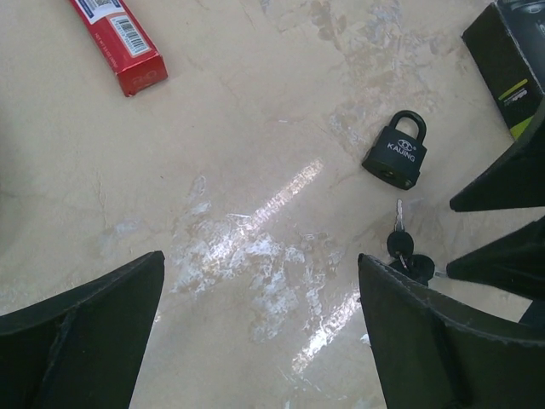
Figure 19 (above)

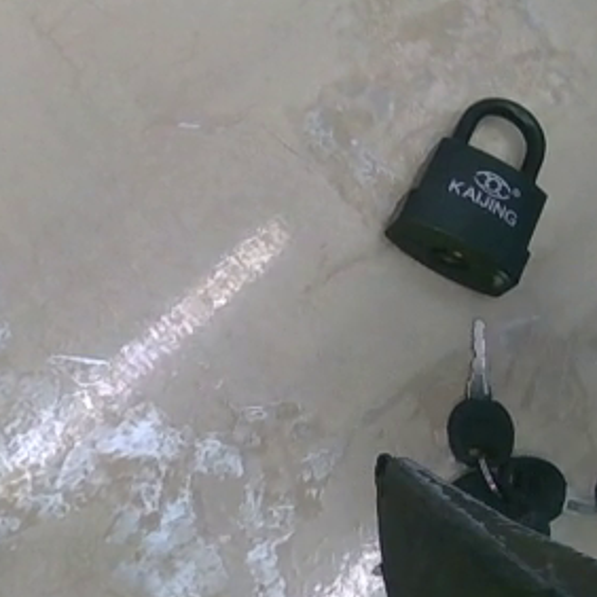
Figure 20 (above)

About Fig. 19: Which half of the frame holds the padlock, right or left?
right
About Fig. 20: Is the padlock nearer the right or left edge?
right
